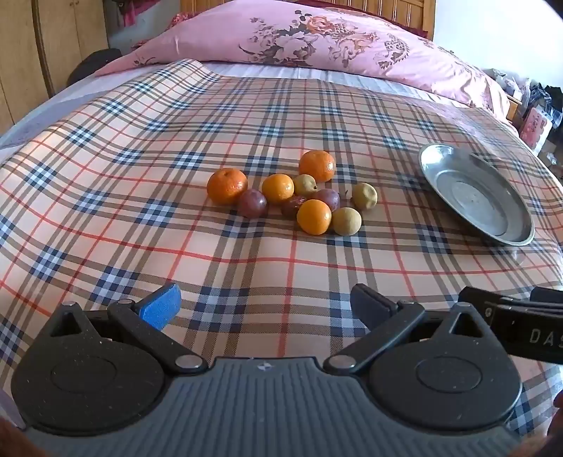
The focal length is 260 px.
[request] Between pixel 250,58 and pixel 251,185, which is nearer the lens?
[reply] pixel 251,185
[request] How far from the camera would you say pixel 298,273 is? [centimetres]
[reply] 20
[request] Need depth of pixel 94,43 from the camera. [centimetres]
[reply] 140
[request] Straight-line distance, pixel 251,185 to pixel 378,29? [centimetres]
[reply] 91
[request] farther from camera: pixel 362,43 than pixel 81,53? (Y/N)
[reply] N
